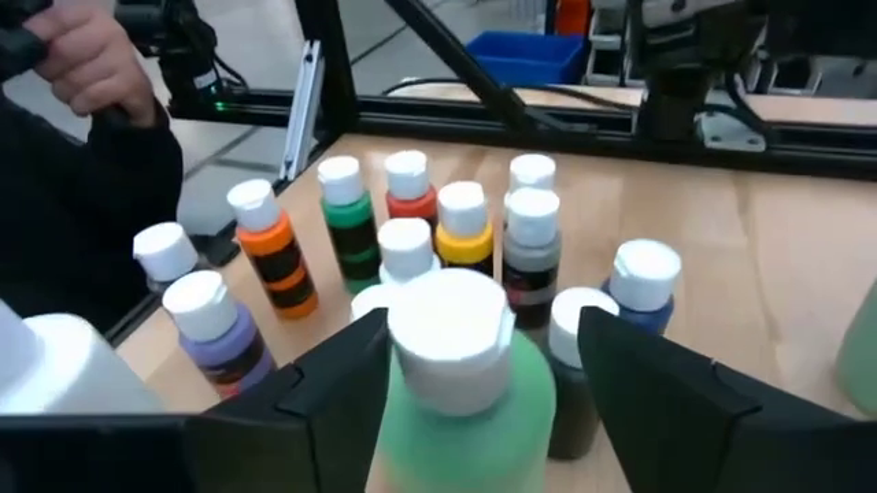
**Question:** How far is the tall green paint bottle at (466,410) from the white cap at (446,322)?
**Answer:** That's roughly 21 mm.

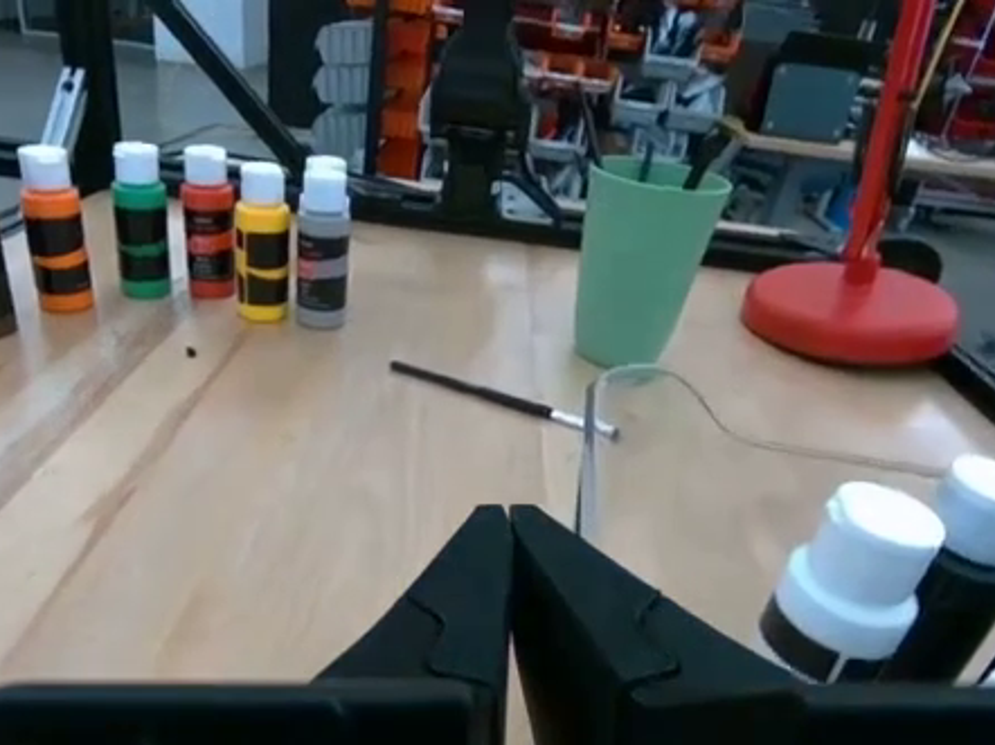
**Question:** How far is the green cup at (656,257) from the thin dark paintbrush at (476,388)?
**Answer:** That's roughly 134 mm.

